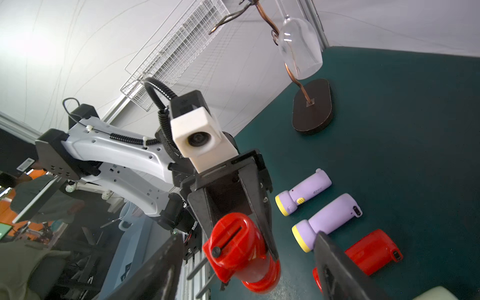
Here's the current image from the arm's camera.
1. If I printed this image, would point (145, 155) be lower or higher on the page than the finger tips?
Higher
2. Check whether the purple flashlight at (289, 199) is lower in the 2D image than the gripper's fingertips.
No
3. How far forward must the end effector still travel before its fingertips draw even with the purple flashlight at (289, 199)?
About 19.5 cm
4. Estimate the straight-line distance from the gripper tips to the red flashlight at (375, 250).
About 21.0 cm
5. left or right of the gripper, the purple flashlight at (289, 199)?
Right
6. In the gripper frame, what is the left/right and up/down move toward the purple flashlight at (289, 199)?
Right 8.6 cm and down 14.9 cm
